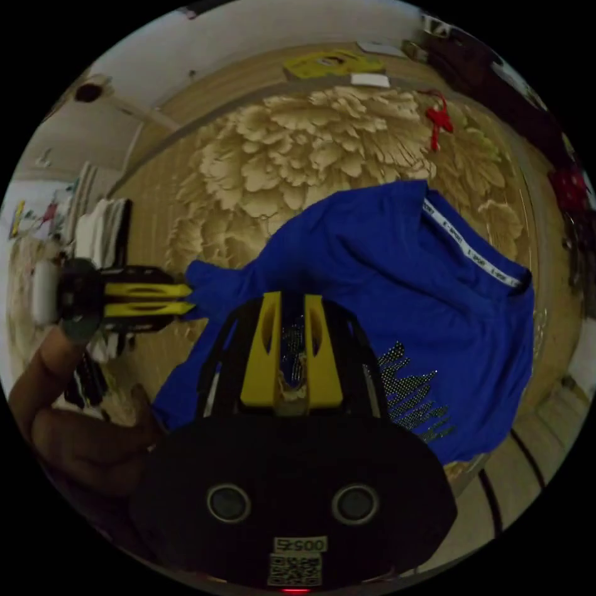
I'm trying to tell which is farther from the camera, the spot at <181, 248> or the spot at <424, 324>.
the spot at <181, 248>
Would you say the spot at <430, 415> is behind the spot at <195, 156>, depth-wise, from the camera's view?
nope
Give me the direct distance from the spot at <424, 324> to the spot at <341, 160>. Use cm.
23.3 cm
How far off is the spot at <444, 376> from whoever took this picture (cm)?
17.6 cm
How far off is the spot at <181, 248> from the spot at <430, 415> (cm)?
48.7 cm
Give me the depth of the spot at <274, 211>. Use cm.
22.0 cm
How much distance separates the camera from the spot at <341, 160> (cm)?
18.9 cm
